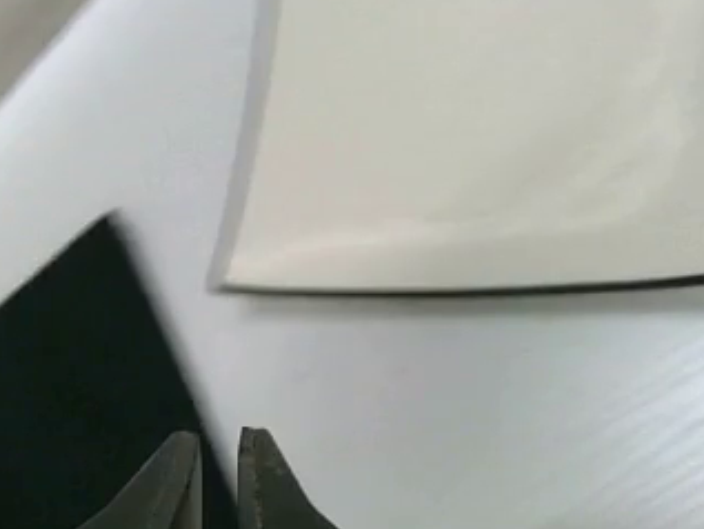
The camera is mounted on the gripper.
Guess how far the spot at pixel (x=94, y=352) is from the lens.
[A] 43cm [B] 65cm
[A] 43cm

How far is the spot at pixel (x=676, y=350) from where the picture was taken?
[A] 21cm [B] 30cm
[B] 30cm

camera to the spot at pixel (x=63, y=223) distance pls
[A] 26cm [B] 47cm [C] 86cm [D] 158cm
[B] 47cm

